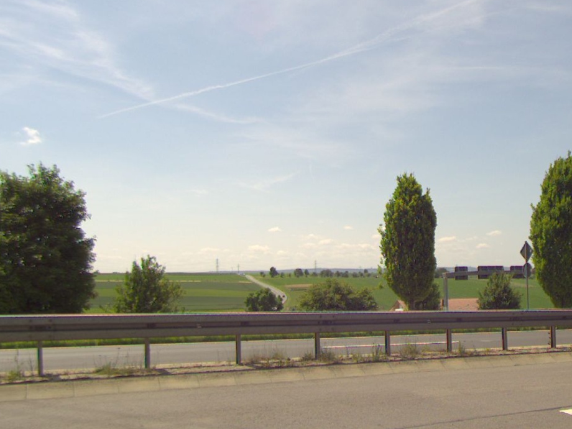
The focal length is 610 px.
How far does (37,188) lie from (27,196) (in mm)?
717

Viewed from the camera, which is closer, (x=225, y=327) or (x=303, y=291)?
(x=225, y=327)

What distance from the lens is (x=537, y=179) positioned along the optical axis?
1387 inches

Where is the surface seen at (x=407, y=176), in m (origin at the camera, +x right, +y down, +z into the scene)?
(6.15, -1.83, 30.65)

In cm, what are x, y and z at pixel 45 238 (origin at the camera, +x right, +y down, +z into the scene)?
(-1365, 143, 3762)

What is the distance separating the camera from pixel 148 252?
139 feet

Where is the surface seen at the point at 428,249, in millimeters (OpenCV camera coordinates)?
(7081, 1646, 29831)

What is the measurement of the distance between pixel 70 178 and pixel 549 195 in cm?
2908

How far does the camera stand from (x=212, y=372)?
8.36 m

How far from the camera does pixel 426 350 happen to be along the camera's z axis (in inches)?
408

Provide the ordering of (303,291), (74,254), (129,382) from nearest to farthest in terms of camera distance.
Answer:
(129,382) → (74,254) → (303,291)

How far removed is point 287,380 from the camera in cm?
851

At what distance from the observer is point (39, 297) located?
3655 cm

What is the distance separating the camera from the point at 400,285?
3034 centimetres

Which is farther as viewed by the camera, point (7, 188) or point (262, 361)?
point (7, 188)

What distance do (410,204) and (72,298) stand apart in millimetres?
22756

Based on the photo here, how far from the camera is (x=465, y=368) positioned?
9266 mm

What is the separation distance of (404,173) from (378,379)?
23708 mm

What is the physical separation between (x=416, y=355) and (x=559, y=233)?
26661 millimetres

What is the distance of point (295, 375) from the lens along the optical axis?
28.4 feet

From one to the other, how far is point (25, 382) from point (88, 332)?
0.98m

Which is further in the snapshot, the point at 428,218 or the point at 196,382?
the point at 428,218

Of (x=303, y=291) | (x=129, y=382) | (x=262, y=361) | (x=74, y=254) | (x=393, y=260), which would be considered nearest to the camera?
(x=129, y=382)
